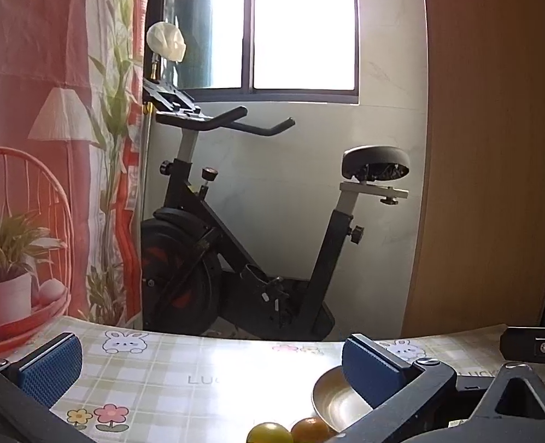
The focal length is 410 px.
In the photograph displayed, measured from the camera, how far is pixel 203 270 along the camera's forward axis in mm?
1329

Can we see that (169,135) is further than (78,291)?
Yes

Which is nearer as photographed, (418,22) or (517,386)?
(517,386)

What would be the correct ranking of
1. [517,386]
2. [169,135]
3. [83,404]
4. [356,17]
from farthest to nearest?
1. [169,135]
2. [356,17]
3. [83,404]
4. [517,386]

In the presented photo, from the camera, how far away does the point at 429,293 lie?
786 millimetres

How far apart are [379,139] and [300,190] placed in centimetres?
35.0

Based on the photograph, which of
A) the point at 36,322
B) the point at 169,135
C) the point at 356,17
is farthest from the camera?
the point at 169,135

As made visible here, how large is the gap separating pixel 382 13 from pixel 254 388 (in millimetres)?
1310

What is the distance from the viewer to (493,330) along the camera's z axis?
0.70 m

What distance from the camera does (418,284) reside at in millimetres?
793

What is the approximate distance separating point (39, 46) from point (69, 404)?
67.7 centimetres

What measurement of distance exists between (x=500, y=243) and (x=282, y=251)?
3.132 feet

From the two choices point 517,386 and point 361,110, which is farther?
point 361,110

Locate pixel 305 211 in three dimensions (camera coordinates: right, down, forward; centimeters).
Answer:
(12.2, -3.8, 152.3)

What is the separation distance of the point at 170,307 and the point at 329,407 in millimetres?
1044

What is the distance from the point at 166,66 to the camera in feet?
5.73

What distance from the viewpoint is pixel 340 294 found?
1541mm

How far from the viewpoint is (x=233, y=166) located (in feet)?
5.17

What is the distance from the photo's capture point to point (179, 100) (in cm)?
135.9

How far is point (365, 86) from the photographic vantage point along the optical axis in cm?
135.1

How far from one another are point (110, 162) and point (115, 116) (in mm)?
128

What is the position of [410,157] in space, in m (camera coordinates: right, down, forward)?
(0.479, -0.221, 1.342)

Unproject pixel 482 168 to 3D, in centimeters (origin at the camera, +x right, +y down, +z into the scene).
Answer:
(41.0, -10.4, 71.6)
